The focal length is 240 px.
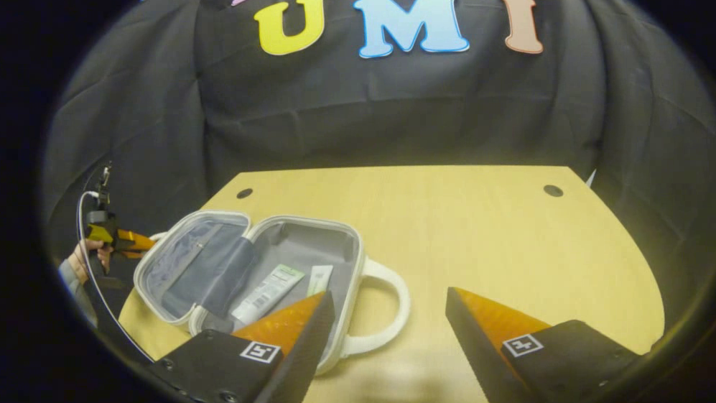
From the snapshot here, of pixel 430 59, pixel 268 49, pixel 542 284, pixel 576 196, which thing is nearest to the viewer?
pixel 542 284

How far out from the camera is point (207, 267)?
0.299m

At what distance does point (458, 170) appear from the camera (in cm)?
57.5

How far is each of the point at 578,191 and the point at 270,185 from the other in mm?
891

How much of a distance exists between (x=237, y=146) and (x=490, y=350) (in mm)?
1104

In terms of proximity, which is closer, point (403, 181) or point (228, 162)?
point (403, 181)

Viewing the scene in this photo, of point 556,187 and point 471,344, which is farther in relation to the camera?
point 556,187

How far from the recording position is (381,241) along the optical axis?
1.358 ft

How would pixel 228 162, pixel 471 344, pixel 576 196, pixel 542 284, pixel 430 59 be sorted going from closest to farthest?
pixel 471 344 → pixel 542 284 → pixel 576 196 → pixel 430 59 → pixel 228 162

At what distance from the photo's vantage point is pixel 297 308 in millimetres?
124

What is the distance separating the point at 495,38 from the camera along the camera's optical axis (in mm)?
450

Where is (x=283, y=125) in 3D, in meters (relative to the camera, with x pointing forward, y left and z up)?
(0.813, 0.296, 0.327)

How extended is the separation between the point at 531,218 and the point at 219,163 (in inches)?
49.33

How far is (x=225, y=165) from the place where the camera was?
3.250 ft

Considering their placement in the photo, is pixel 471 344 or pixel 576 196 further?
pixel 576 196

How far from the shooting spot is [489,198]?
1.498ft

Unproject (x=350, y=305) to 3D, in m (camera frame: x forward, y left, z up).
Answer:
(0.245, 0.012, -0.138)

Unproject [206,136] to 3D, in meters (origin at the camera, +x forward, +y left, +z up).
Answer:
(0.917, 0.767, 0.348)

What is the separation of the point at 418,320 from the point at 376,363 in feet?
0.304

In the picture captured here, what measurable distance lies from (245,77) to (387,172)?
0.752m

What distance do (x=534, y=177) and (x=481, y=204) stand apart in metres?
0.231

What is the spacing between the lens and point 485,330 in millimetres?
81

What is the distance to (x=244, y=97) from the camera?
78.3 centimetres
